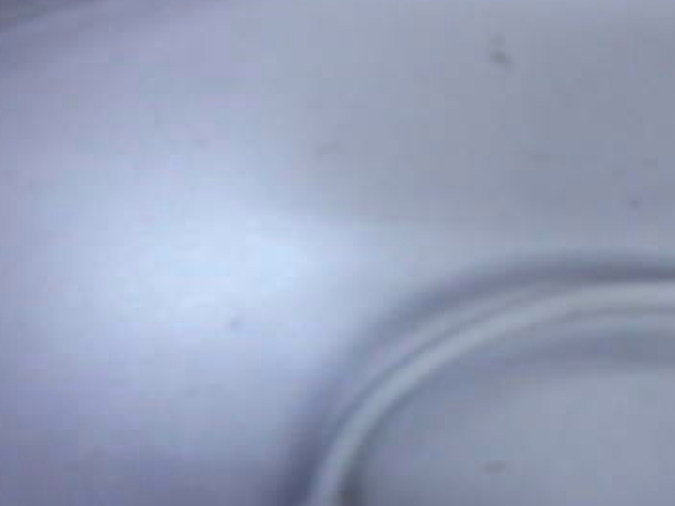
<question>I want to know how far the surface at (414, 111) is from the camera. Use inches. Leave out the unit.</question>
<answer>4.0</answer>
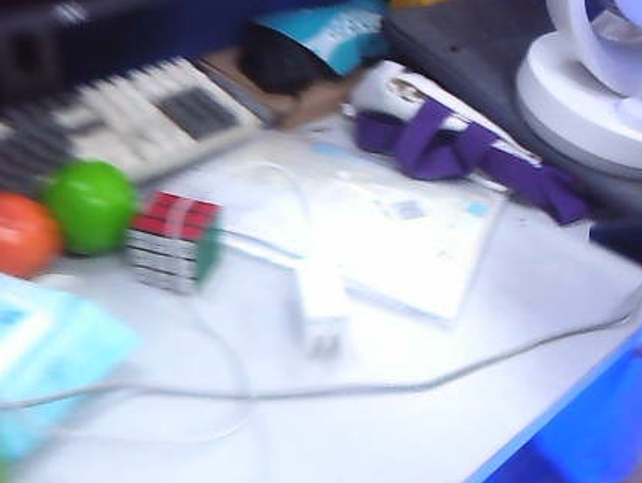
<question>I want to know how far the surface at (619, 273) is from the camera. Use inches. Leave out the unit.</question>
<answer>26.0</answer>
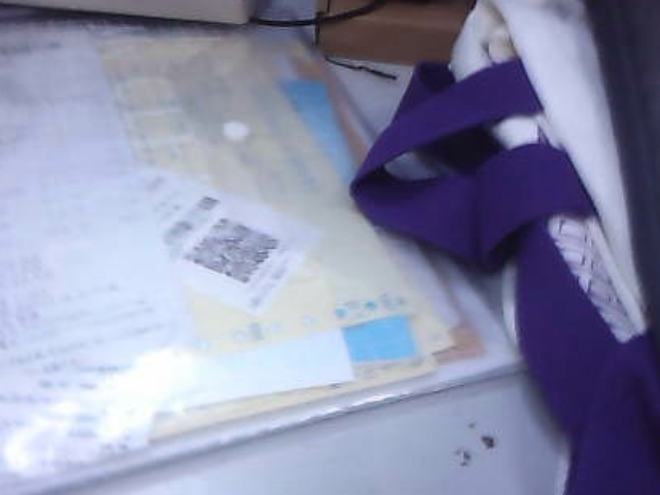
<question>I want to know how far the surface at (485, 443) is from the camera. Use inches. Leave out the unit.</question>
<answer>9.6</answer>
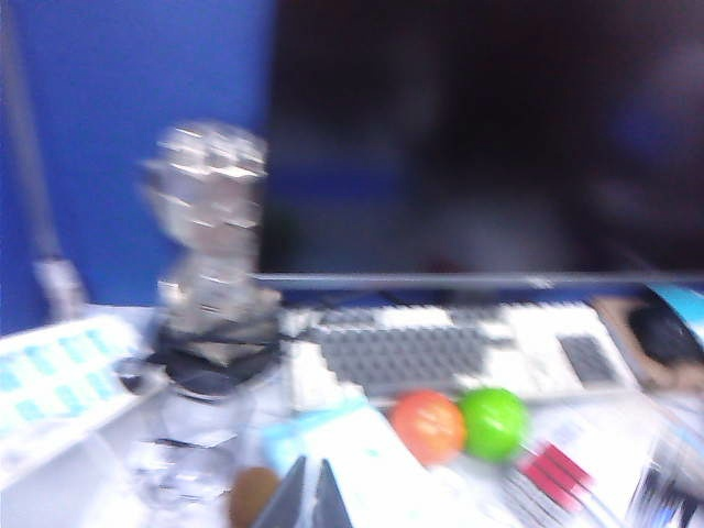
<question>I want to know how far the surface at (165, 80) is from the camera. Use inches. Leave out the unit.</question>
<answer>19.4</answer>
